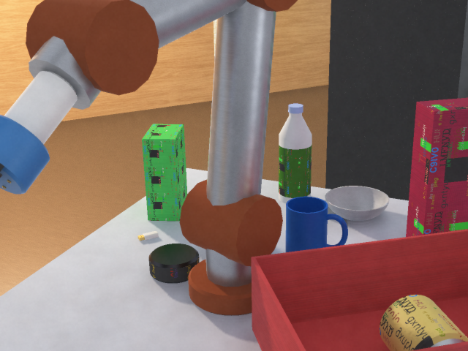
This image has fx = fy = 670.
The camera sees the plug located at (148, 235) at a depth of 1.27 m.
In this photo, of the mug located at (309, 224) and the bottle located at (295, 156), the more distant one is the bottle.
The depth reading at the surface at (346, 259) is 0.98 m.
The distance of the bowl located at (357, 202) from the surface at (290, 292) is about 0.46 m.
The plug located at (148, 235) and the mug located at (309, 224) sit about 0.32 m from each other.
